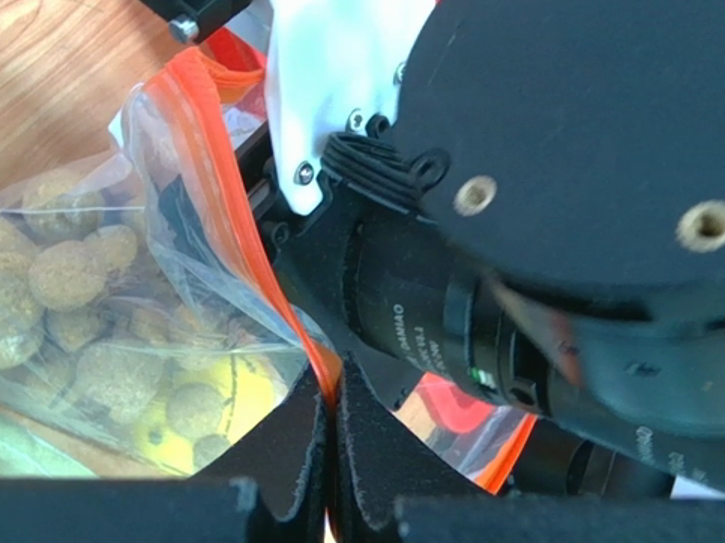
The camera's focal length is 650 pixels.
How far does the point at <299, 8> lie from the point of view of this shot? Give it in centimetres. Tell me briefly.
Measured from the camera, the point at <299, 8> is 12.5cm away.
Taking 7cm as the threshold, is the point at <370, 395> beyond it from the camera? Reply YES or NO.
YES
How much further away from here is the point at <26, 446> than the point at <526, 243>? Give it in centimetres. Tell me briefly.
Relative to the camera, the point at <26, 446> is deeper than the point at <526, 243> by 16.7cm.
What's the camera depth reading for the point at <300, 399>? Give it in centimetres. Tell me briefly.
The range from the camera to the point at <300, 399> is 11.1cm.
Guess how far the point at <686, 45> is from the lens. Give it in centimetres. Tell me briefly.
The point at <686, 45> sits 8.7cm from the camera.
